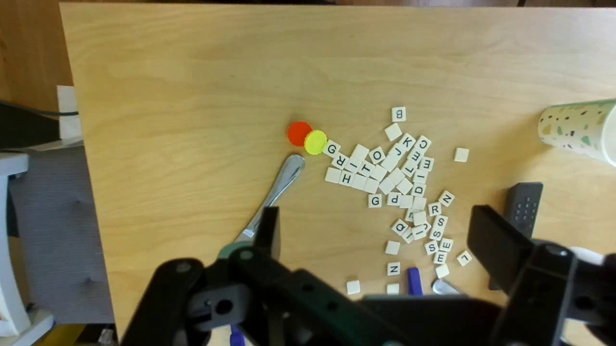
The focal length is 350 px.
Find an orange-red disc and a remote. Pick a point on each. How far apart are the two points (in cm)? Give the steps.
Orange-red disc: at (298, 132), depth ≈ 44.1 cm
Remote: at (524, 207), depth ≈ 51.4 cm
Difference in the image plane ≈ 34.1 cm
Depth difference = 51.4 - 44.1 = 7.3 cm
Straight-line distance = √(difference in the image plane² + depth difference²) = √(34.1² + 7.3²) = 34.9 cm
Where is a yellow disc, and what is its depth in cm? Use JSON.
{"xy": [316, 143], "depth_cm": 44.8}
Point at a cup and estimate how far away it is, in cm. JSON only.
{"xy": [575, 130], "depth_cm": 44.3}
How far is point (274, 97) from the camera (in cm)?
43.8
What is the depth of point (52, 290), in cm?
76.6
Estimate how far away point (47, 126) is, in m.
1.162
